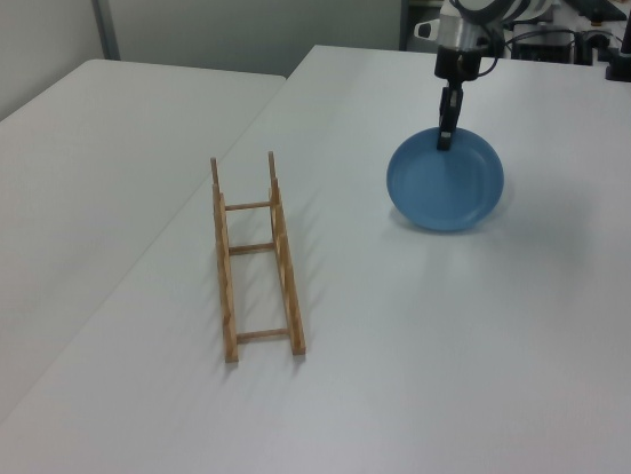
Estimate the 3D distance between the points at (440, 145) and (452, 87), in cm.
11.2
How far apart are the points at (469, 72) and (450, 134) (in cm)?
11.7
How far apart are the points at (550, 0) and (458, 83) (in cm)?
18.7
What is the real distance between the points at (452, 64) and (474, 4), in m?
0.166
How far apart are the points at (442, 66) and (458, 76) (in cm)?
3.2
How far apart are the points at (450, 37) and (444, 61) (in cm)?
4.3
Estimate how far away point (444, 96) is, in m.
1.218
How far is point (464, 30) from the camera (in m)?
1.146
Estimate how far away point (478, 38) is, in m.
1.153
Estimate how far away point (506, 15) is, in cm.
104.0
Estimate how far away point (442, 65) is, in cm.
119.1
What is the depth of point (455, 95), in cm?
119.2
